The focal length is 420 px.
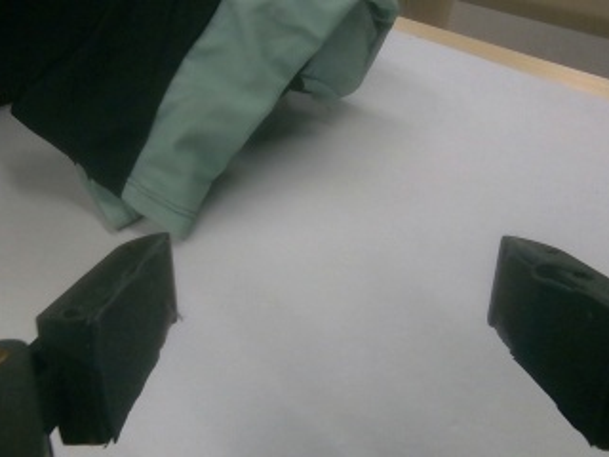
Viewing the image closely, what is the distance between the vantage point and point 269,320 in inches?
7.76

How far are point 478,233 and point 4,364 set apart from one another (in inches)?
9.23

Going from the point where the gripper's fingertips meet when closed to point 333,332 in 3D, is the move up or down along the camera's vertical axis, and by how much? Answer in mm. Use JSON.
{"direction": "down", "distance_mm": 42}

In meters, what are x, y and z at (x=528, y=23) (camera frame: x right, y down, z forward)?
(0.722, -0.662, 1.345)

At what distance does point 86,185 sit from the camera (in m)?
0.244

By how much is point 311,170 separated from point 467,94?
0.574 ft

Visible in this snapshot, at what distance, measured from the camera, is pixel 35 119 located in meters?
0.221

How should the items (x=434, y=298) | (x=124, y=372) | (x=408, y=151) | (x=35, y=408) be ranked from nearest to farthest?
(x=35, y=408) → (x=124, y=372) → (x=434, y=298) → (x=408, y=151)

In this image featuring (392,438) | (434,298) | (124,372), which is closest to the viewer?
(124,372)

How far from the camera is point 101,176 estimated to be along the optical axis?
0.756 ft

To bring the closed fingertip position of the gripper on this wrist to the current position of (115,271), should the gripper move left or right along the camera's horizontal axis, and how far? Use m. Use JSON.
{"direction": "left", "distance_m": 0.041}

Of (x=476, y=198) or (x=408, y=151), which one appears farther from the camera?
(x=408, y=151)

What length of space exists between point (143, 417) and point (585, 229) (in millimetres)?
257

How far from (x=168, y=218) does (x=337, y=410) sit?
13.1 cm

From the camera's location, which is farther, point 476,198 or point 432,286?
point 476,198

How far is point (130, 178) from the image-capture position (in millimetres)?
228

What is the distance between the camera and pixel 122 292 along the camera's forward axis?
0.232 feet

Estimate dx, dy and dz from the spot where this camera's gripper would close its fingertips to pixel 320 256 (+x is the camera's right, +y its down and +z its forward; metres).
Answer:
(0.003, 0.009, 0.113)

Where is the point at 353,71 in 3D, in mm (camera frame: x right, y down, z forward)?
(31, -101, 266)

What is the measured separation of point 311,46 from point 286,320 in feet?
0.481

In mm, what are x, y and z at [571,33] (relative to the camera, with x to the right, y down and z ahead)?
(839, -613, 1310)

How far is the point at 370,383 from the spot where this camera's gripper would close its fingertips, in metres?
0.091

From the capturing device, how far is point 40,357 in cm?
6.3

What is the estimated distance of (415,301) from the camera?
20.8 cm

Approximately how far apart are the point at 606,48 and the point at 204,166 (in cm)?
155.1

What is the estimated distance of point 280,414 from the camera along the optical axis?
0.168 metres
